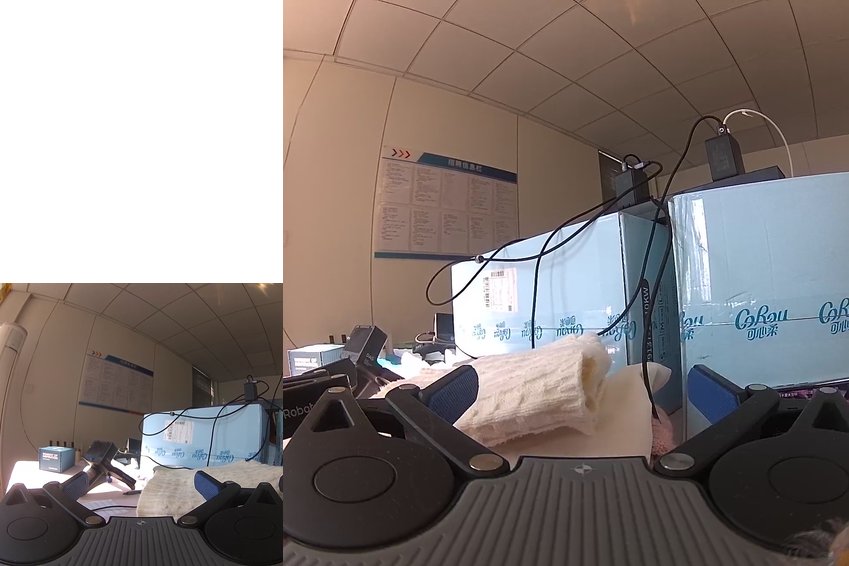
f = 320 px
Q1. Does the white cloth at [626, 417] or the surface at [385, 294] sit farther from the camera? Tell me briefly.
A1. The surface at [385, 294] is further.

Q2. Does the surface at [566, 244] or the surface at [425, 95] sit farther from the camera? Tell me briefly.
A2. The surface at [425, 95] is further.

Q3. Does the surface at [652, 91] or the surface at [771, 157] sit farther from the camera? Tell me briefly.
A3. The surface at [771, 157] is further.

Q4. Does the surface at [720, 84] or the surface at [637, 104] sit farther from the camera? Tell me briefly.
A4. The surface at [637, 104] is further.

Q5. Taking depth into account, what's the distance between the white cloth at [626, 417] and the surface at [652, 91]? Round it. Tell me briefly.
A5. Around 2.9m, point to point.

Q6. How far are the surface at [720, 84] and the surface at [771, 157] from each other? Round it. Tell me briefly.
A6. 1.6m or so.

